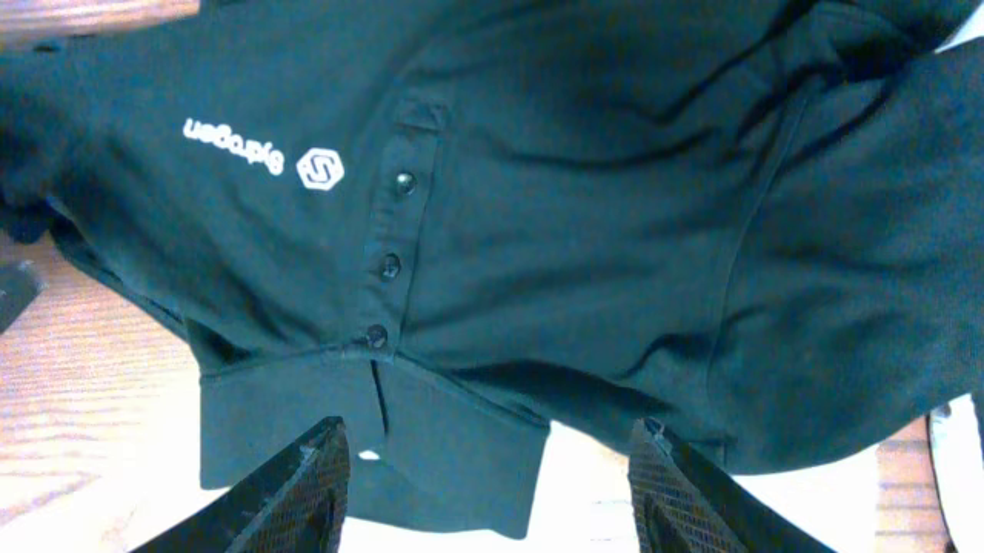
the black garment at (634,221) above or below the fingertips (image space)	above
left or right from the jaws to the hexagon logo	left
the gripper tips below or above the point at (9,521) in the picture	above
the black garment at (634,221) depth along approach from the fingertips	18 cm
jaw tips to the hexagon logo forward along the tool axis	20 cm
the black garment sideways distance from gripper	right by 8 cm
